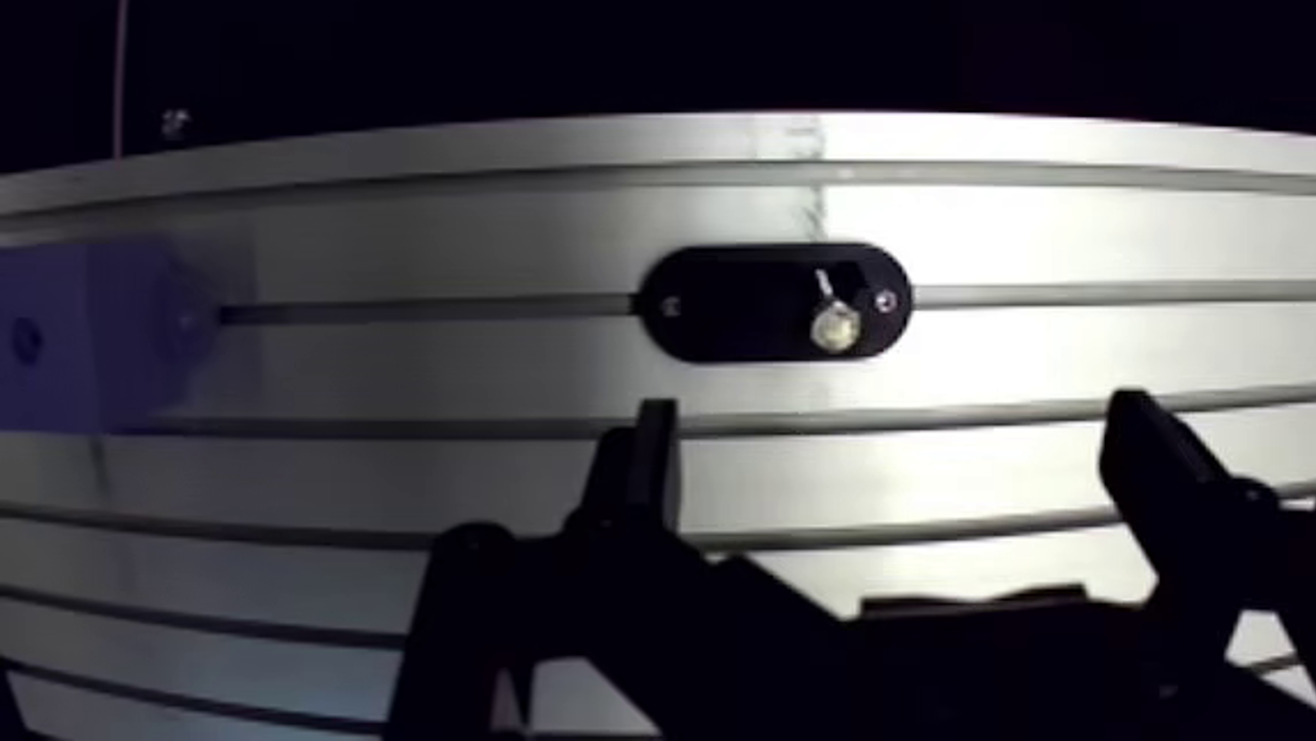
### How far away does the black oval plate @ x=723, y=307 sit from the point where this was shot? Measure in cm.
33.6 cm

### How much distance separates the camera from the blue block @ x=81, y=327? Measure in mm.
267 mm

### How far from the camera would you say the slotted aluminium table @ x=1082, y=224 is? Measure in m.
0.348 m

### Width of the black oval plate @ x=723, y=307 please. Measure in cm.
4.5 cm

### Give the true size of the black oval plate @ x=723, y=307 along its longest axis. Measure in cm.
10.9 cm

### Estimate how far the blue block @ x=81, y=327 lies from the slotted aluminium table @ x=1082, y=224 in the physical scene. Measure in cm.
40.3 cm

